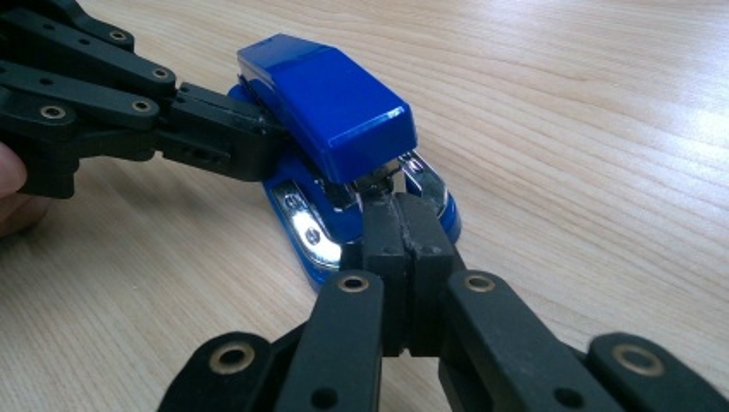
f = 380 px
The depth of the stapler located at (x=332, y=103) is 83 mm.
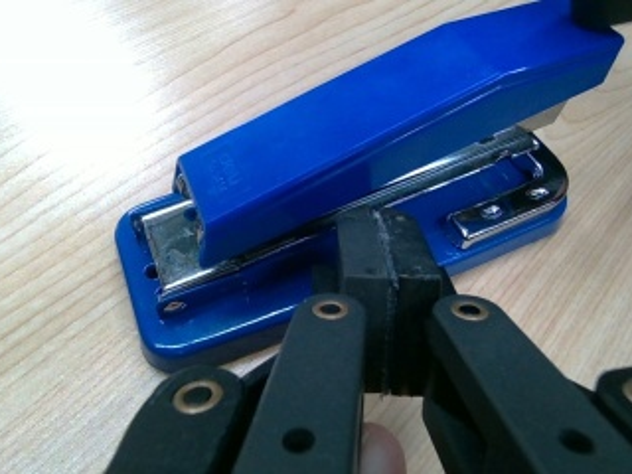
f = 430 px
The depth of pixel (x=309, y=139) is 92 mm.
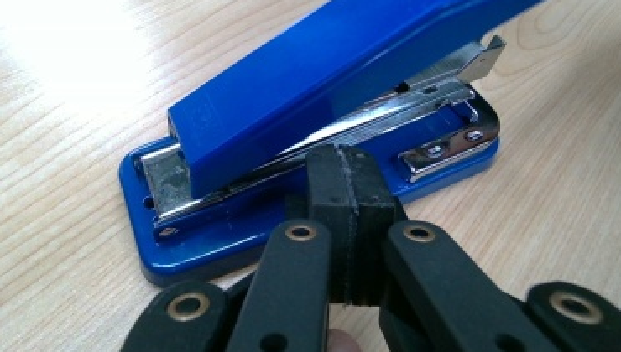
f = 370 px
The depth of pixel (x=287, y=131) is 91 mm.
